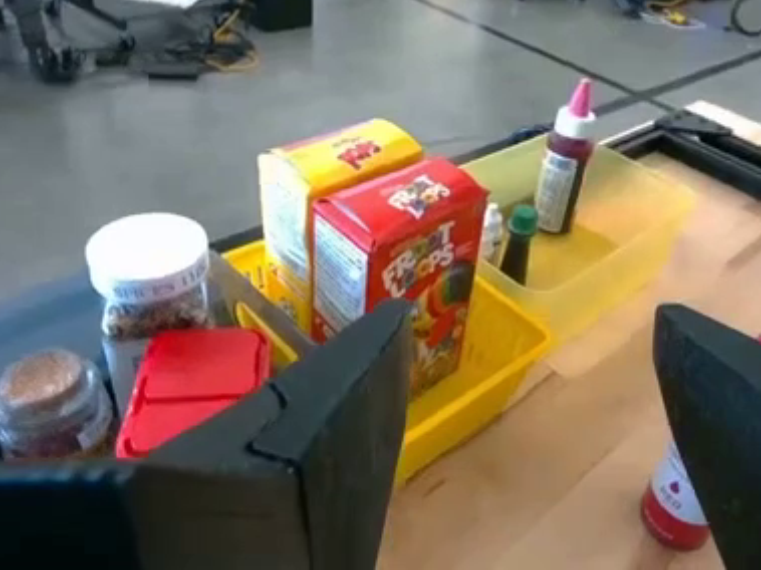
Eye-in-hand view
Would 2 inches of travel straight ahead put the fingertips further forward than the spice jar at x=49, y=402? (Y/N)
N

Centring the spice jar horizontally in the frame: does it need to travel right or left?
right

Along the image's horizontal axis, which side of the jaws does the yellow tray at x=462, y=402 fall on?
left

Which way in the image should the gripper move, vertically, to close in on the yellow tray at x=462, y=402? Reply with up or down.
down

